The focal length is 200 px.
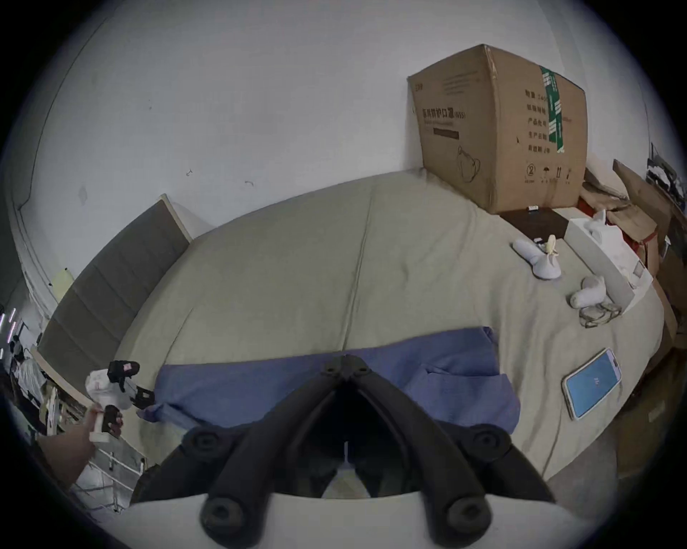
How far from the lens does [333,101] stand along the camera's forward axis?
0.728 m

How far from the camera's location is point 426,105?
62.2cm

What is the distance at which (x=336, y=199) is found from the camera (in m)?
0.810

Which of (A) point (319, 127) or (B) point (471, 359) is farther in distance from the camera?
(A) point (319, 127)

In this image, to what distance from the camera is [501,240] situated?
1.294 feet

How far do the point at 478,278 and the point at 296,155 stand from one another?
0.967 metres

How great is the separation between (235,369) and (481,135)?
0.830 meters

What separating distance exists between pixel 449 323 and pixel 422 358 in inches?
3.04

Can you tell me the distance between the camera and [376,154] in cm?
91.3

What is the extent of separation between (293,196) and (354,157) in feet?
1.274

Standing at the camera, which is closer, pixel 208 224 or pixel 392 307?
pixel 392 307

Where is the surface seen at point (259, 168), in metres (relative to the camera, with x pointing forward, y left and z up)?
(0.919, 0.444, 0.561)

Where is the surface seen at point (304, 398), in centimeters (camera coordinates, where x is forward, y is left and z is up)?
(7.0, 1.5, -4.9)

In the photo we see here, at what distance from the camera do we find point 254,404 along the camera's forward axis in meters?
0.259

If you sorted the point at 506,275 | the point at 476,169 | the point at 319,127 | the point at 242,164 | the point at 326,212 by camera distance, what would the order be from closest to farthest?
the point at 506,275, the point at 476,169, the point at 326,212, the point at 319,127, the point at 242,164

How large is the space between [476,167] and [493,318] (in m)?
0.493

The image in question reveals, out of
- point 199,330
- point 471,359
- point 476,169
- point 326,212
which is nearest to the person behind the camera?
point 471,359

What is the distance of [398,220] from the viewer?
0.561 meters

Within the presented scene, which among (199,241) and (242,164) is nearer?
(242,164)

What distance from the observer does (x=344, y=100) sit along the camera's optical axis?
2.393 ft

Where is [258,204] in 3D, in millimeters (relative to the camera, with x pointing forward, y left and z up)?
(1050, 484, 401)

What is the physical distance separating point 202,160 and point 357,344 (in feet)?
3.990

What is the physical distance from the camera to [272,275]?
511 millimetres
